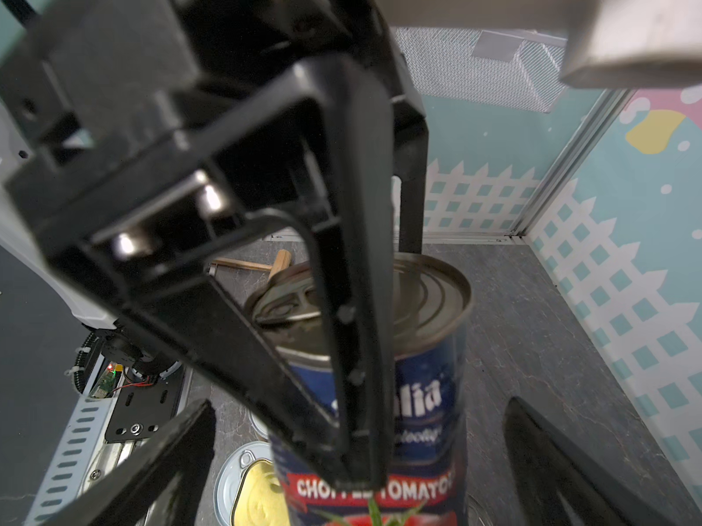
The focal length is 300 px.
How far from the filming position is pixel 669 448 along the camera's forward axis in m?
0.472

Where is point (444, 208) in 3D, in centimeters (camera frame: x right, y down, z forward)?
(22.9, -12.6, 71.4)

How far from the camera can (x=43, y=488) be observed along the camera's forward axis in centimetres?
34.3

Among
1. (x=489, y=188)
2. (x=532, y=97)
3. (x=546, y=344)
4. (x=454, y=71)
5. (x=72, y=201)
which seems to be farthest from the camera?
(x=489, y=188)

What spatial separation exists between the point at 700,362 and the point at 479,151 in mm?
476

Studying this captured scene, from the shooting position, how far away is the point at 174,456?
0.079 meters

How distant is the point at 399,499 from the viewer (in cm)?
8.4

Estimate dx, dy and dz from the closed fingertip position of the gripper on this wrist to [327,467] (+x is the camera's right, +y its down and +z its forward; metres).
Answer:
(-0.007, 0.000, -0.023)

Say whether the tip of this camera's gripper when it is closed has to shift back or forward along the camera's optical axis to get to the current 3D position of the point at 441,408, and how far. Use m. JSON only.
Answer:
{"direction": "back", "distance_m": 0.018}

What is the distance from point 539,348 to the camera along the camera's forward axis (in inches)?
21.08

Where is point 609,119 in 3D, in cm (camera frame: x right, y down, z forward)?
(50.3, -26.2, 55.0)

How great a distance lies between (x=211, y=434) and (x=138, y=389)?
0.403m

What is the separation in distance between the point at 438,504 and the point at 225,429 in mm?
388

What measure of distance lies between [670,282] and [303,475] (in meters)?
0.664

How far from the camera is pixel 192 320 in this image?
63mm

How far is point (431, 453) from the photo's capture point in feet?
0.262

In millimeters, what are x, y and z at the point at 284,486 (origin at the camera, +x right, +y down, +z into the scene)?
(-20, 63, 92)

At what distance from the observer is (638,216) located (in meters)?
0.515

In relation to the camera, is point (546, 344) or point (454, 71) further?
point (546, 344)

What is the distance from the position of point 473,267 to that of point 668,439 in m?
0.396

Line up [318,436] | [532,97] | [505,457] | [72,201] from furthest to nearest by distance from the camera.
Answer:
[505,457]
[532,97]
[318,436]
[72,201]

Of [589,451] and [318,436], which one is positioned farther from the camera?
[589,451]

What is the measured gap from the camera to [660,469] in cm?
43.7

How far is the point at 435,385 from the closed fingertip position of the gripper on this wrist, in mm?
33

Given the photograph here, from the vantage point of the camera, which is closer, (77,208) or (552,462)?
(77,208)

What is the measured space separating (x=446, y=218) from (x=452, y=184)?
0.333ft

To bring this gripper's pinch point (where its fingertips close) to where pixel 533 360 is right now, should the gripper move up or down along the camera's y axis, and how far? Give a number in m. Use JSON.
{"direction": "down", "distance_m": 0.114}
